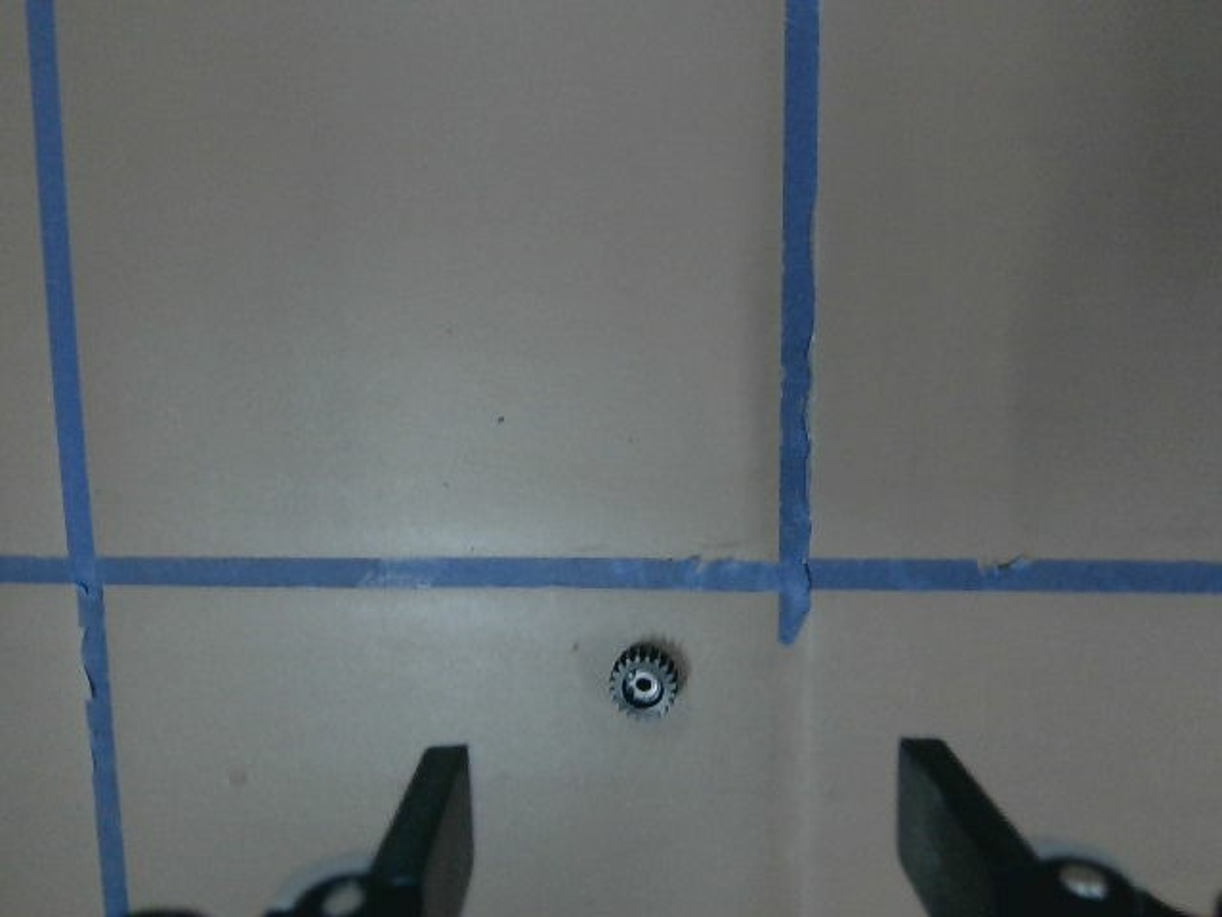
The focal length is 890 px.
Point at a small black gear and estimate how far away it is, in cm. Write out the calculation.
Position in the image: (642, 673)
Edges: (628, 714), (661, 649)
Span in pixels = √((661 - 628)² + (714 - 649)²) = 73 px
Physical span ≈ 2.4 cm
Distance = focal length · physical span / span in pixels = 890 · 2.4 / 73 = 29.3 cm
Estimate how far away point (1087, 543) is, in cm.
26.8
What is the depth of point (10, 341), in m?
0.303
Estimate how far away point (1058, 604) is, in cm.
27.1
